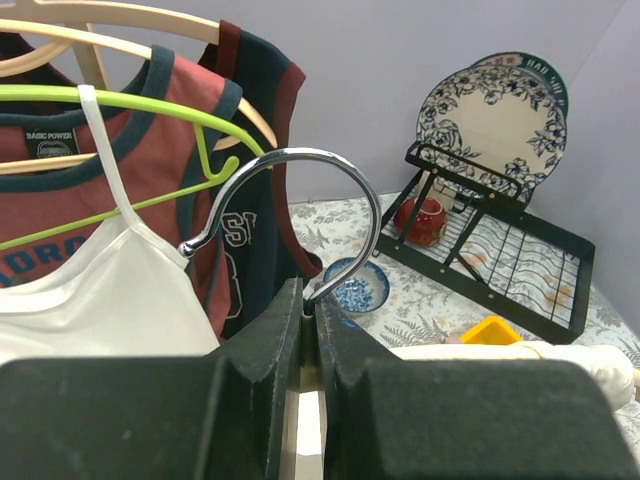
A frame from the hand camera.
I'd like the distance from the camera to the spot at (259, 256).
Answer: Depth: 18.4 in.
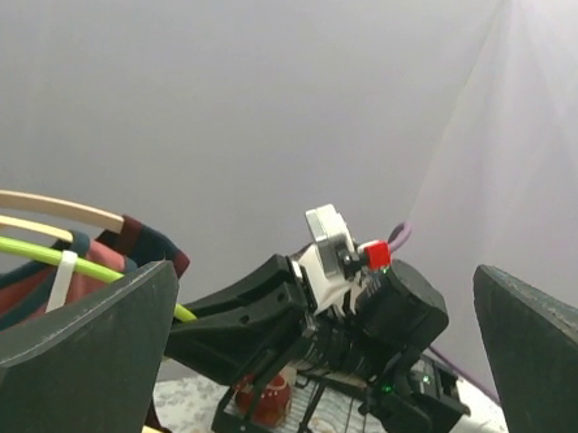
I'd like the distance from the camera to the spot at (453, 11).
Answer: Depth: 39.2 in.
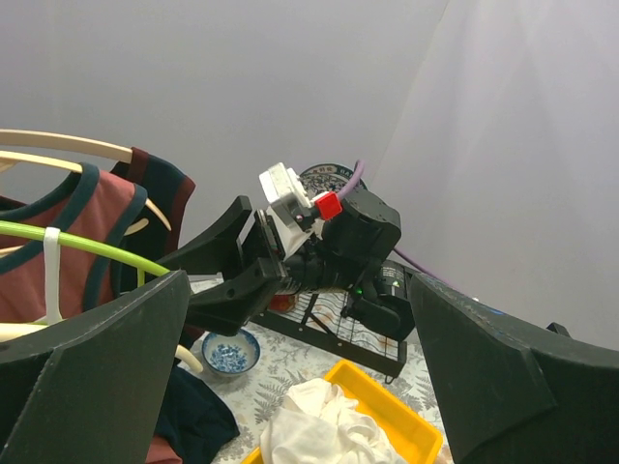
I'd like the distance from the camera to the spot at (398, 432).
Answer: Depth: 30.3 in.
